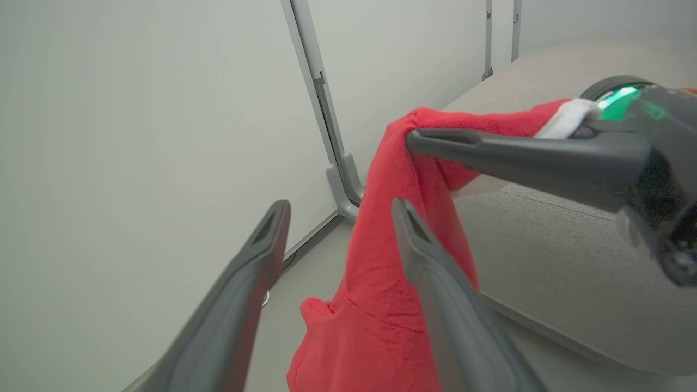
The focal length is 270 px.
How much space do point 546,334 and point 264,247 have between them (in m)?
0.55

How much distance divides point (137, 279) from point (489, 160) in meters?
0.68

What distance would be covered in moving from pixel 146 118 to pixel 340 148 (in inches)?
19.91

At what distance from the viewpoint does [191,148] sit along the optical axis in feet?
1.81

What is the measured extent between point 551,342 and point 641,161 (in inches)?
23.44

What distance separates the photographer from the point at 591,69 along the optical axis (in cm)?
62.3

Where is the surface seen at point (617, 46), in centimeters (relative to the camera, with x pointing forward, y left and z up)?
(76.4, -81.9, 43.1)

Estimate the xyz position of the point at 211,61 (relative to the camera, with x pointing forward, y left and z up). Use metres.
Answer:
(0.538, 0.282, 0.258)

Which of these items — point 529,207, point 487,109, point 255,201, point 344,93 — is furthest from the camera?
point 344,93

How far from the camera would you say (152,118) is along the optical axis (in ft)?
1.61

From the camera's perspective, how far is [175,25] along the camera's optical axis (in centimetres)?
48.2

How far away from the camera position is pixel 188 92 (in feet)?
1.72

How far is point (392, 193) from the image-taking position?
0.412 feet

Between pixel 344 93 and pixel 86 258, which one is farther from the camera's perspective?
pixel 344 93

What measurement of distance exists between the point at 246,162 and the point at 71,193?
31.7cm

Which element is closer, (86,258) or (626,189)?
(626,189)

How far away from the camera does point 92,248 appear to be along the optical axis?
0.47m

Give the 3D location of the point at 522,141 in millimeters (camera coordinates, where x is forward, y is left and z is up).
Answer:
(90, -59, 15)

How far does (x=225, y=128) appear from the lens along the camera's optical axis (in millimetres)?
590

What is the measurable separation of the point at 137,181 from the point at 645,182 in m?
0.65

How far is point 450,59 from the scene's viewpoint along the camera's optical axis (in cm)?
117.1

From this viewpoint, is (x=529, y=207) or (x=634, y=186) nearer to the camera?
(x=634, y=186)

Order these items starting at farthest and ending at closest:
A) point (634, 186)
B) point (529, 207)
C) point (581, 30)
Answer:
point (581, 30)
point (529, 207)
point (634, 186)
